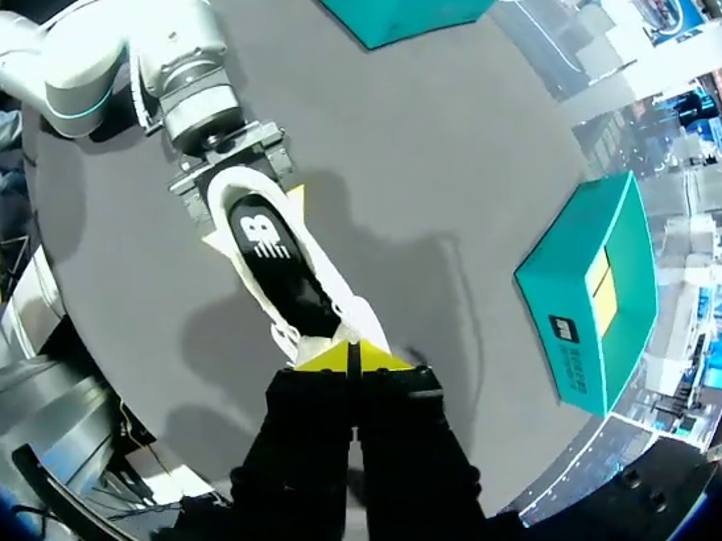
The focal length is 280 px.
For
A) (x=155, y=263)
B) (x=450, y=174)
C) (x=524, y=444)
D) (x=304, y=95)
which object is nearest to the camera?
(x=155, y=263)

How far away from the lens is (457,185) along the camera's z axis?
1.205ft

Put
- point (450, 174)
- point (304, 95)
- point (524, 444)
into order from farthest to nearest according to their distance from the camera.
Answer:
1. point (524, 444)
2. point (450, 174)
3. point (304, 95)

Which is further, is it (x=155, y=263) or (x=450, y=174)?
(x=450, y=174)

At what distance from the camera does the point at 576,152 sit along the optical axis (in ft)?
1.43

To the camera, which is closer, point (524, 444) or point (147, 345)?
point (147, 345)

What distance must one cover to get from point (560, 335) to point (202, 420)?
0.56m

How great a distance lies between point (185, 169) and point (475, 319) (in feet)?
1.38

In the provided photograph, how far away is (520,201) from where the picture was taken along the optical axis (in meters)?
0.40

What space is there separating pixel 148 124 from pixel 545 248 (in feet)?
1.84

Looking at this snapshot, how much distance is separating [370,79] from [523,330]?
466 millimetres

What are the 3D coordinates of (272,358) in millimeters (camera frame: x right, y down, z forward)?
(-109, 111, 326)

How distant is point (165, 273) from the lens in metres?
0.29

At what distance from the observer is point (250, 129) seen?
22.6 cm

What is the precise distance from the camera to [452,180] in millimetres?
365

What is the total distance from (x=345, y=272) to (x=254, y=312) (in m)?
0.12

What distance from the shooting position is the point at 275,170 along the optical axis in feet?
0.84

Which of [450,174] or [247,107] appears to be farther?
[450,174]

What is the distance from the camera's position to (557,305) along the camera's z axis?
33.9 centimetres

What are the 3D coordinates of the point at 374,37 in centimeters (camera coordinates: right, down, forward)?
(2.2, -33.0, 29.8)

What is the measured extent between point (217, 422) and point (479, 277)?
43.0 cm

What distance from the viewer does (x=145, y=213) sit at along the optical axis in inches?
10.77

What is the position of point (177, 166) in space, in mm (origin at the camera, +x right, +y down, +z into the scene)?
(-232, -125, 279)
